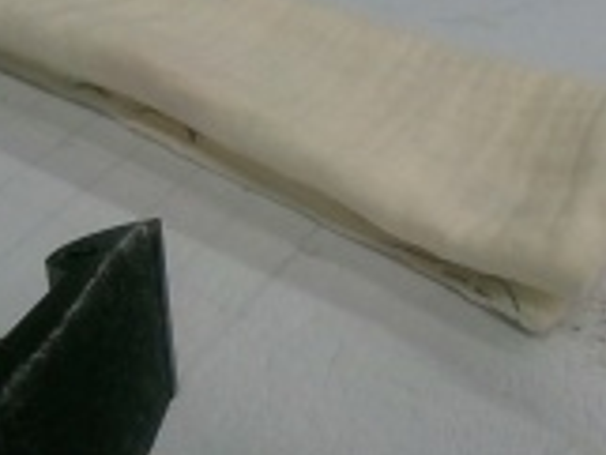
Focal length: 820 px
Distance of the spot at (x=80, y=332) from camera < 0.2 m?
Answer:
Yes.
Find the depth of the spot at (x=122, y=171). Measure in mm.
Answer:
Around 223 mm.
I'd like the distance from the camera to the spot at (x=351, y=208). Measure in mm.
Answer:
Around 186 mm.
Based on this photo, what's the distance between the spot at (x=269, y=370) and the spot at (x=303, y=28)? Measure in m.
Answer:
Around 0.109 m.
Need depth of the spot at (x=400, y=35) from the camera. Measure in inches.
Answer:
Around 9.2 in.
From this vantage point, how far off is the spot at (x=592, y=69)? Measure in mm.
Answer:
Around 247 mm.
